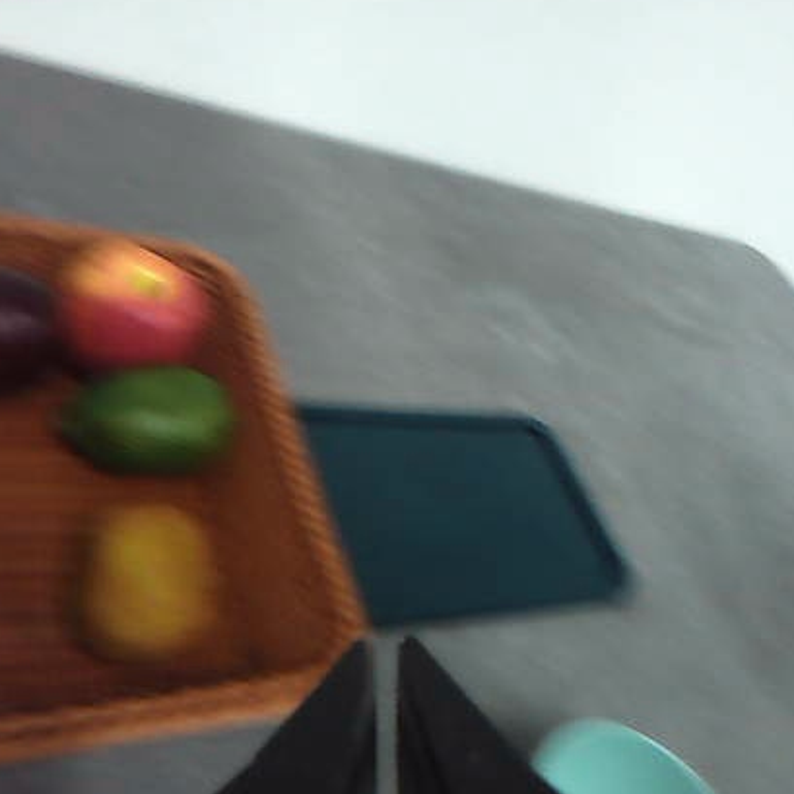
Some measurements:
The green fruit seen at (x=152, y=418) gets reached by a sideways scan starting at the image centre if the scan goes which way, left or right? Left.
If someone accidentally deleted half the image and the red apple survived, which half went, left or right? Right.
